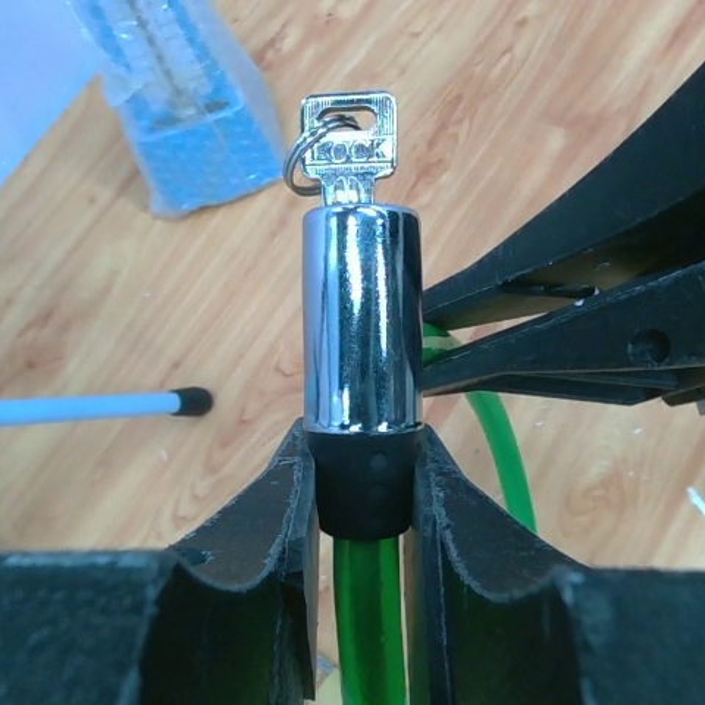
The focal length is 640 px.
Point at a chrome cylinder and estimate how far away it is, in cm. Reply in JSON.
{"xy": [362, 235], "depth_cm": 10.7}
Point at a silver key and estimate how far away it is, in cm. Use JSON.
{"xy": [348, 160], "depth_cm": 11.5}
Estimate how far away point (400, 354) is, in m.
0.109
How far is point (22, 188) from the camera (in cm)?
53.8
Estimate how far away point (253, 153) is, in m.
0.451
